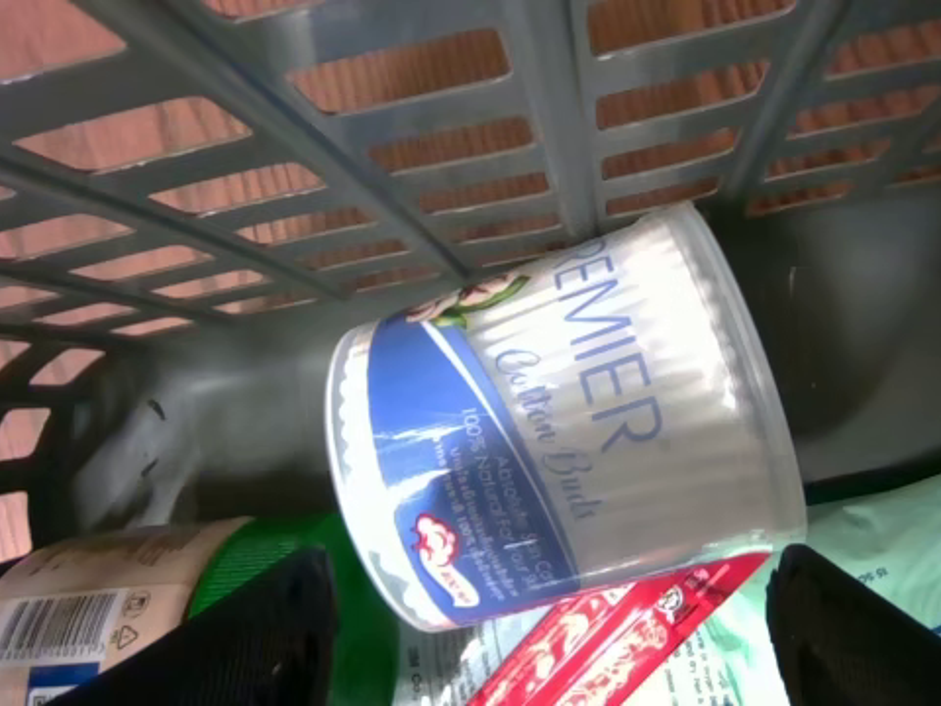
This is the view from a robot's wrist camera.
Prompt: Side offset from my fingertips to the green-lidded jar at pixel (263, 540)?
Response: Left by 68mm

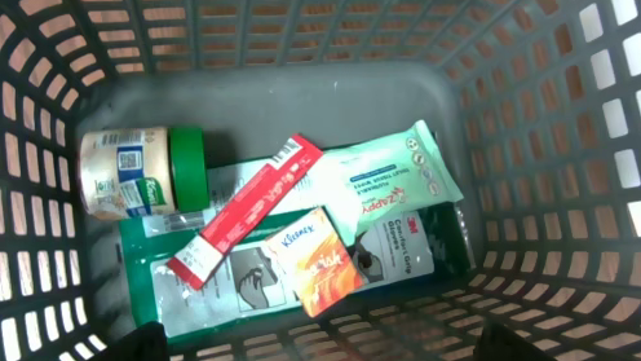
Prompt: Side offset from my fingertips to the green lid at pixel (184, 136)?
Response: Left by 99mm

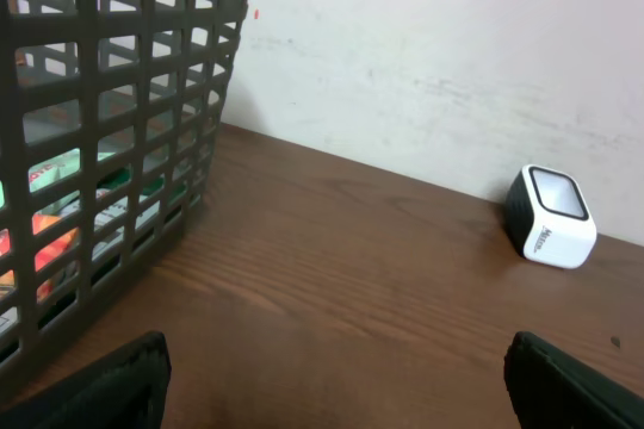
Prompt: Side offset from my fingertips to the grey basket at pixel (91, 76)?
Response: Left by 104mm

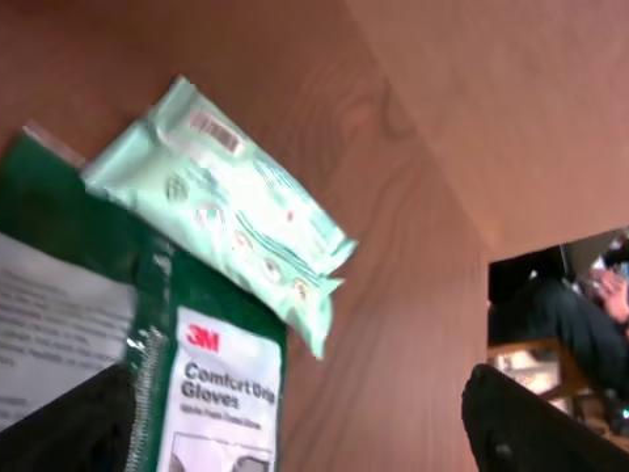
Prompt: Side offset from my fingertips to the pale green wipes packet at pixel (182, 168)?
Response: Left by 51mm

